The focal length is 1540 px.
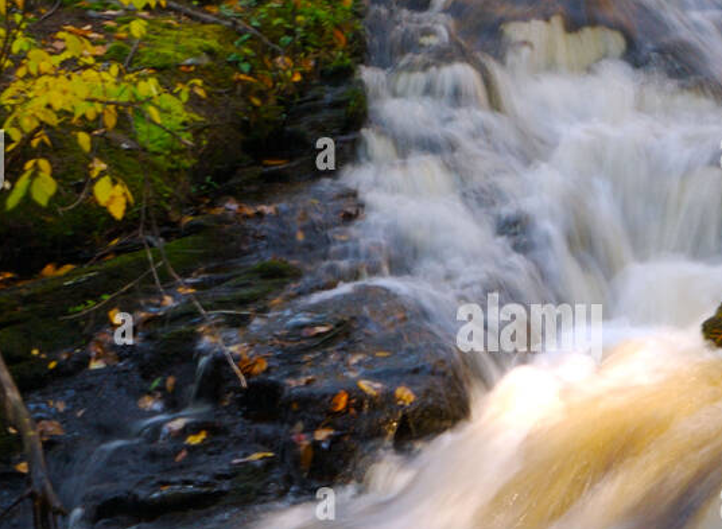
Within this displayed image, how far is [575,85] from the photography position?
32.2 feet

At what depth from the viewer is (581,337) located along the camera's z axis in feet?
26.6

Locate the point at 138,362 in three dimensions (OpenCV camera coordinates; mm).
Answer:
(-1046, 469, 7437)

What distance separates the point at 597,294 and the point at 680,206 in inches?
35.6

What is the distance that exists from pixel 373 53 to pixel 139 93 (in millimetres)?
2926

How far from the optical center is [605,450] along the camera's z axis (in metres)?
6.95

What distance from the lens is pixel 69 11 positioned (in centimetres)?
914

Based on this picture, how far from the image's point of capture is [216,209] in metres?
8.52

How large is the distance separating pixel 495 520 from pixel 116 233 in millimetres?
2666

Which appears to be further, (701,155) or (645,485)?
(701,155)

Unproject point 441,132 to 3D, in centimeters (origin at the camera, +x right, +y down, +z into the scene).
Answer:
(48, -78, 926)

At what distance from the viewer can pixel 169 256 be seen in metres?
8.08

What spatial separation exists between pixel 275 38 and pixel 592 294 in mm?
2599

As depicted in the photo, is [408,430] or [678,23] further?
[678,23]

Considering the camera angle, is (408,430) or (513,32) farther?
(513,32)

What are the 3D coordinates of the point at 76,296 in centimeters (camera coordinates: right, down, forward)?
(-138, 16, 772)

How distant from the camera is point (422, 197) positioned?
8.78 meters

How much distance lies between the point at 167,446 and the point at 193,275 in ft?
3.89

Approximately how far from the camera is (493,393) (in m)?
7.51

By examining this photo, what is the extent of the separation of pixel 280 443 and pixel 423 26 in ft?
13.0

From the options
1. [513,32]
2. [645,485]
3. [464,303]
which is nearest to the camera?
[645,485]

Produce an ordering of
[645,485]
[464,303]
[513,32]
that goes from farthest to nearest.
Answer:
[513,32] > [464,303] > [645,485]

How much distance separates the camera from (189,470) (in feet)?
22.8
